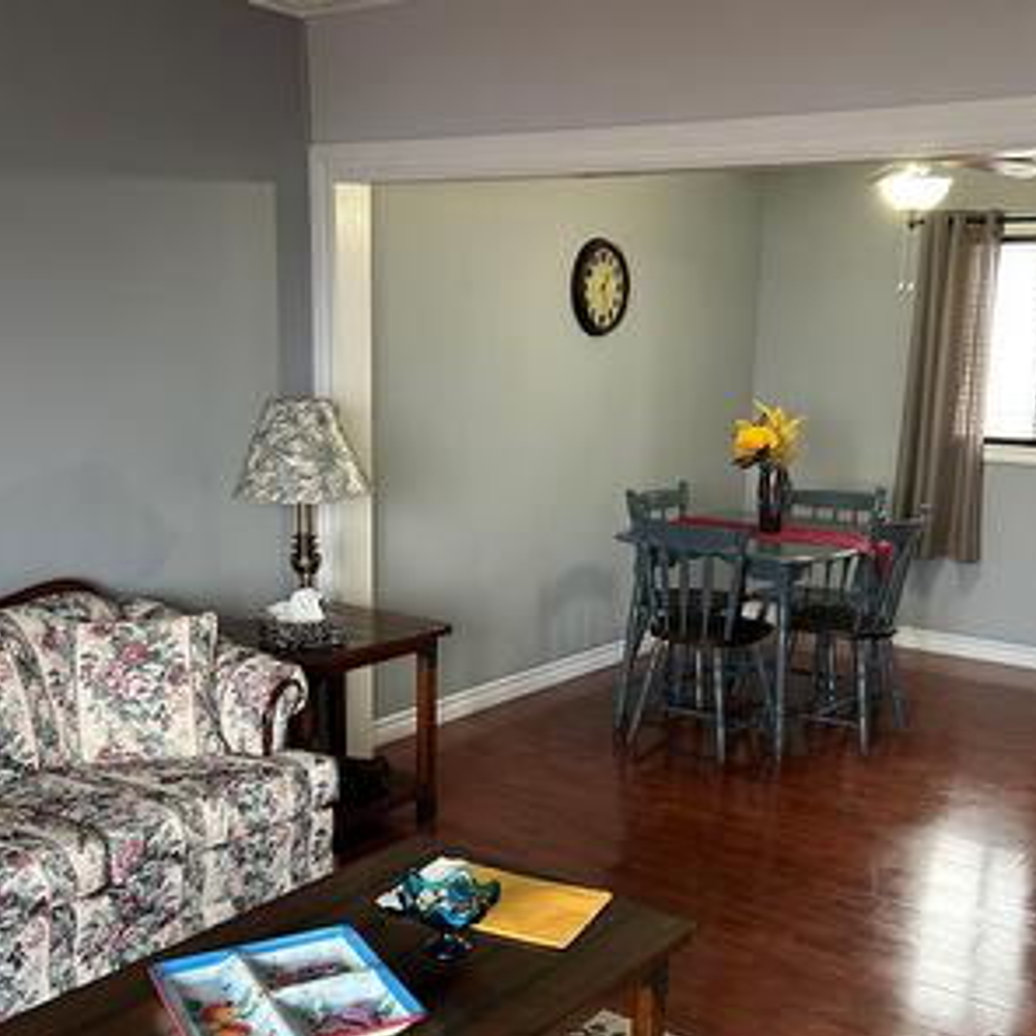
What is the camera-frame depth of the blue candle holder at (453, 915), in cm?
227.8
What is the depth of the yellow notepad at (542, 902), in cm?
234.6
